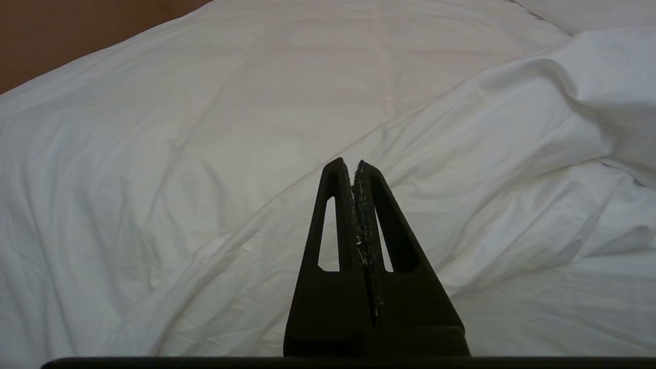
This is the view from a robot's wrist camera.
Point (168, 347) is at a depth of 29.1cm.
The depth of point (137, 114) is 50.2cm.
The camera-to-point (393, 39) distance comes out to 80.2cm.
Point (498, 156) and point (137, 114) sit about 49.6cm from each other.
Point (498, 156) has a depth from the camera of 27.0cm.
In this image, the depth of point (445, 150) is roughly 26.8cm.
